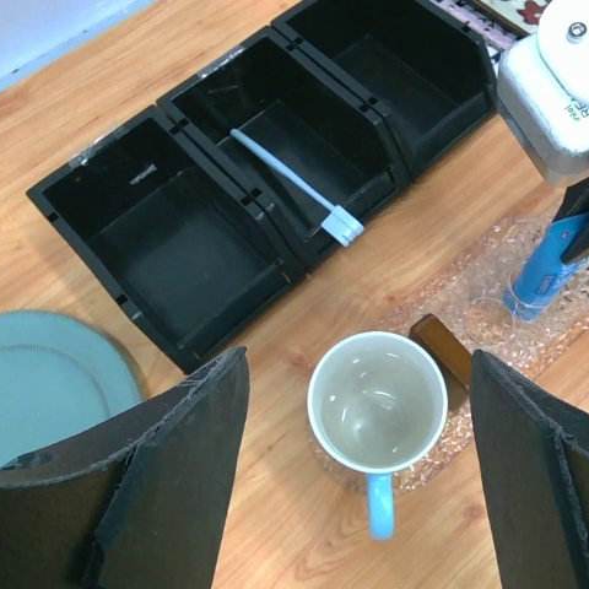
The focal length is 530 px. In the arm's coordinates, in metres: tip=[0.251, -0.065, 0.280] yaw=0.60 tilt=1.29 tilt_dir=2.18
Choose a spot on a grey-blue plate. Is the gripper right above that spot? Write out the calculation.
Grey-blue plate: at (19, 379)
Going straight down, the gripper lands at: (374, 452)
Gap right in the image ≈ -0.282 m
Gap up in the image ≈ 0.059 m
Image right, in the arm's axes = (cos(yaw), sin(yaw)) = (cos(0.60), sin(0.60)) = (0.825, 0.565)
Image up, in the arm's axes = (-sin(yaw), cos(yaw)) = (-0.565, 0.825)
Move = gap right · image right + gap up · image up = -0.282 · (0.825, 0.565) + 0.059 · (-0.565, 0.825) = (-0.266, -0.111) m
New position = tip + move = (0.251, -0.065) + (-0.266, -0.111) = (-0.015, -0.176) m
Distance to move = √((-0.266)² + (-0.111)²) = 0.288 m
Lined up (within 0.02 m)? 0.288 ≥ 0.02, so no
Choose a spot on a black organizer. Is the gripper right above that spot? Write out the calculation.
Black organizer: at (192, 232)
Going straight down, the gripper lands at: (374, 452)
Gap right in the image ≈ -0.162 m
Gap up in the image ≈ 0.193 m
Image right, in the arm's axes = (cos(yaw), sin(yaw)) = (cos(0.60), sin(0.60)) = (0.825, 0.565)
Image up, in the arm's axes = (-sin(yaw), cos(yaw)) = (-0.565, 0.825)
Move = gap right · image right + gap up · image up = -0.162 · (0.825, 0.565) + 0.193 · (-0.565, 0.825) = (-0.243, 0.068) m
New position = tip + move = (0.251, -0.065) + (-0.243, 0.068) = (0.008, 0.003) m
Distance to move = √((-0.243)² + 0.068²) = 0.252 m
Lined up (within 0.02 m)? 0.252 ≥ 0.02, so no
